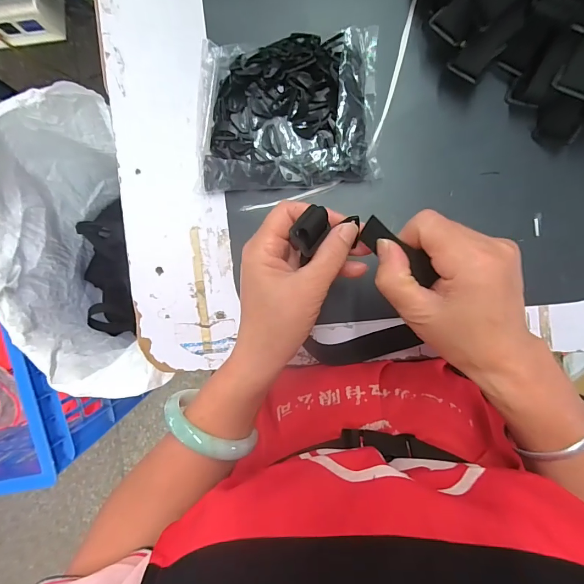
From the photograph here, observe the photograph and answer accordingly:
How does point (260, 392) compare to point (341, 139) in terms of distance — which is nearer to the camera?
point (260, 392)

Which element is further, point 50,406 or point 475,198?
point 50,406

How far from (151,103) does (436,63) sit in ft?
0.94

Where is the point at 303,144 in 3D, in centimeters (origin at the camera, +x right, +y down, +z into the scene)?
(1.1, -14.7, 37.0)

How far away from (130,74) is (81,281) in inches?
17.68

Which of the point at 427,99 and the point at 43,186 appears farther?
the point at 43,186

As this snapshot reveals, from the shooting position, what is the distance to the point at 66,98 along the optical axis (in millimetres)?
413

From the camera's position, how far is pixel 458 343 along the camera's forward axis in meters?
0.23

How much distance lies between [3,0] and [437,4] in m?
0.45

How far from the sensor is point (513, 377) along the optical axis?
8.97 inches

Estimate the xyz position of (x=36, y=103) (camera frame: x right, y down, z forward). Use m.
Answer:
(-0.265, -0.195, 0.385)

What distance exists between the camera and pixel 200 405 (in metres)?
0.26

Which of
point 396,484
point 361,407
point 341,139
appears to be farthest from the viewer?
point 341,139

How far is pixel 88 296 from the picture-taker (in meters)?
0.71

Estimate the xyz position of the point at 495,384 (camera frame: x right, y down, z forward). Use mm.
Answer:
(129, 59, 234)

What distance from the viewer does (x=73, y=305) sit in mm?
653

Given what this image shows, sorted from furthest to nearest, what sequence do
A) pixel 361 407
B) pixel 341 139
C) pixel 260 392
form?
pixel 341 139
pixel 361 407
pixel 260 392

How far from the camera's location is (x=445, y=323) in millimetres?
226

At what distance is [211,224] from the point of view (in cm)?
38.9

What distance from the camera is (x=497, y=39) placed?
0.31m

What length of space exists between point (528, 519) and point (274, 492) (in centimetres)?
12.4

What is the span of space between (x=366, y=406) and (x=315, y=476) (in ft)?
0.38

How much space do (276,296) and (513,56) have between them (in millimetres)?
311
